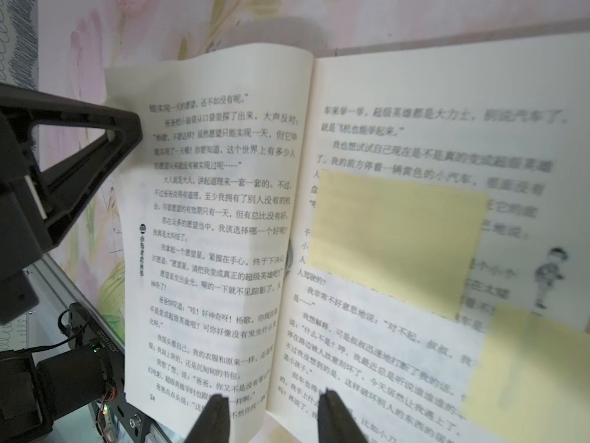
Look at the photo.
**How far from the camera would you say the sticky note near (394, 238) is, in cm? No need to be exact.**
14cm

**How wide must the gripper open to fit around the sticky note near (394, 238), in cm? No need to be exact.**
5cm

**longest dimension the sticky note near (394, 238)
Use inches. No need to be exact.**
3in

